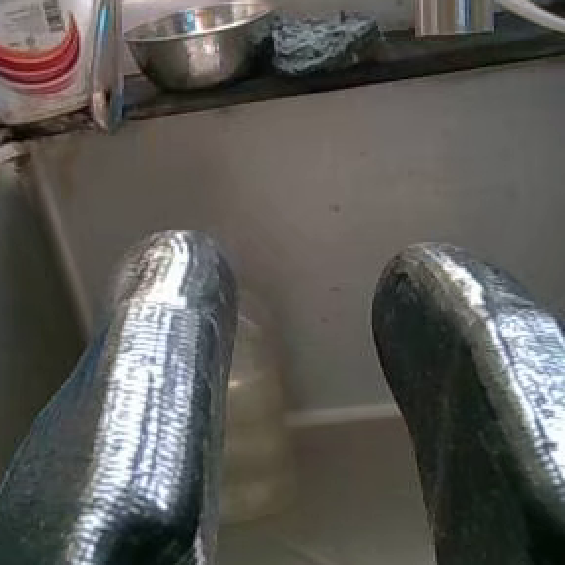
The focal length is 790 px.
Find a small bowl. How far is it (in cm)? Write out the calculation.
Location: (199, 48)
Edges: (137, 60), (270, 34)
Size in pixels = sqrt((270 - 137)**2 + (60 - 34)**2) = 136 px
Real size ~ 7.4 cm
Depth = focal length * real size / size in pixels = 790 * 7.4 / 136 = 43.0 cm
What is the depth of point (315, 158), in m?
0.441
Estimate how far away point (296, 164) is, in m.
0.443
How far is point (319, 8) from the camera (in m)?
0.451
